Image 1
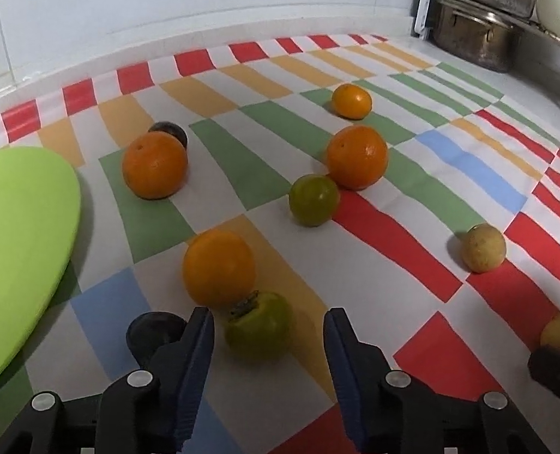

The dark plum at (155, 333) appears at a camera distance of 115 mm.
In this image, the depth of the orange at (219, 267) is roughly 134 mm.
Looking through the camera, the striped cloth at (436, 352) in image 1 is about 136 mm away.
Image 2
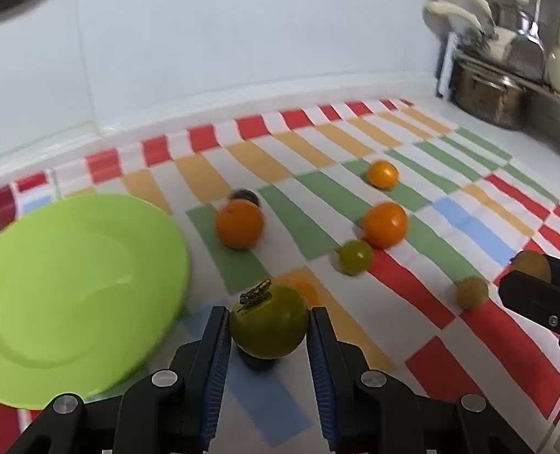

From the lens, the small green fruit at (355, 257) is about 252 mm away.
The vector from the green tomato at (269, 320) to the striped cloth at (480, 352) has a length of 190 mm.
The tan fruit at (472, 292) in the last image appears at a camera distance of 225 mm.
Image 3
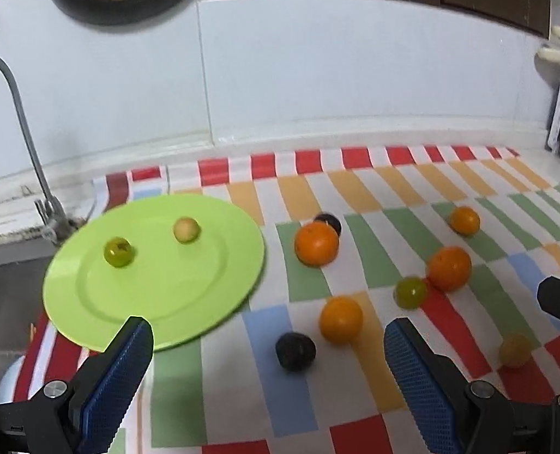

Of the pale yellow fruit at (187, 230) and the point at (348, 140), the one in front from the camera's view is the pale yellow fruit at (187, 230).
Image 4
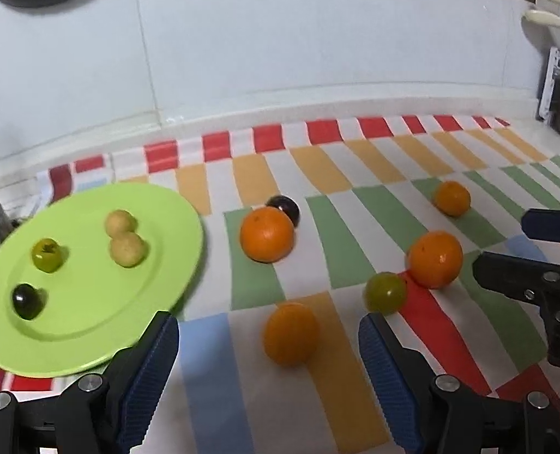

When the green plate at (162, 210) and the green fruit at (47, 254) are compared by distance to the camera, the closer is the green fruit.
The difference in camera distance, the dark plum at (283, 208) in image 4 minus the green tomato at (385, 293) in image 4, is 73 mm.
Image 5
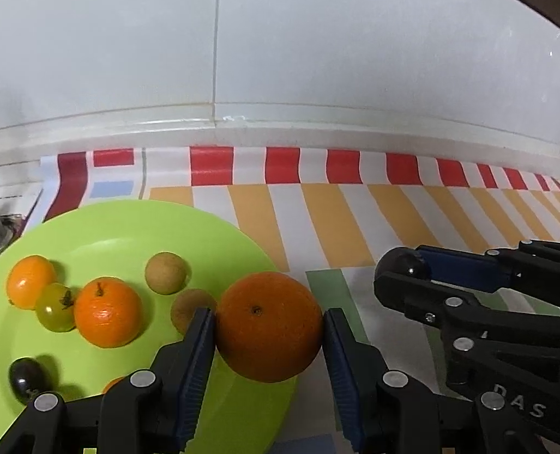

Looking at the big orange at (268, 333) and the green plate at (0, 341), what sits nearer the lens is the big orange.
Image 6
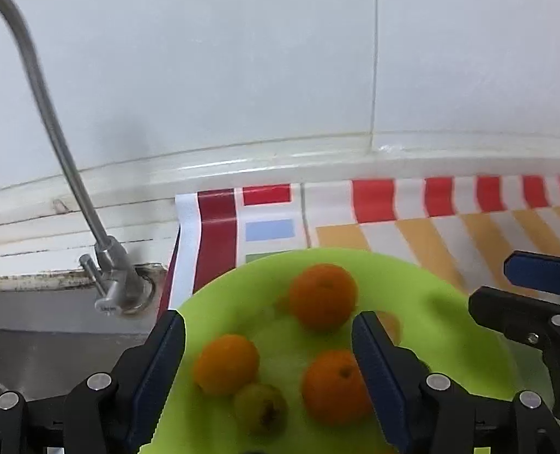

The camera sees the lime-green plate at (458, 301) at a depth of 195 mm.
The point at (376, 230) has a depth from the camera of 280 mm.
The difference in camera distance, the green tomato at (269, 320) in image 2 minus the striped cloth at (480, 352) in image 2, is -95 mm.
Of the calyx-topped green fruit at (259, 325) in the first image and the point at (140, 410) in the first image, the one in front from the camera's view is the point at (140, 410) in the first image.
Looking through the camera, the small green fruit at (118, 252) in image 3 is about 294 mm away.
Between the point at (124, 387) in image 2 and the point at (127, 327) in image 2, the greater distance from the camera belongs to the point at (127, 327) in image 2.
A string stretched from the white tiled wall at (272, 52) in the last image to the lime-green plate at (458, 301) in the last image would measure 223 mm.
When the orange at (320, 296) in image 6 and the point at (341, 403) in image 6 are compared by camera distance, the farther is the orange at (320, 296) in image 6.
